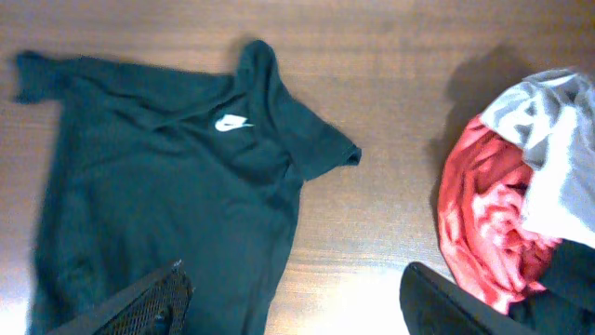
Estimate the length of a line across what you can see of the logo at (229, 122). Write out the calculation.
Physical span ~ 4.4 cm
Endpoints: (215, 125), (246, 119)
Span in the image = sqrt((246 - 215)**2 + (125 - 119)**2) = 32 px
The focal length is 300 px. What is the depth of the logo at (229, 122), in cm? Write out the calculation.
Distance = focal length * physical span / span in the image = 300 * 4.4 / 32 = 41.2 cm
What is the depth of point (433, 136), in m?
0.422
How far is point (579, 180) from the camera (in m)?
0.313
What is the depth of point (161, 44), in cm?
44.4
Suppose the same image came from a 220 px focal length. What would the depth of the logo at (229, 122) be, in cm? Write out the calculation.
Distance = focal length * physical span / span in the image = 220 * 4.4 / 32 = 30.3 cm
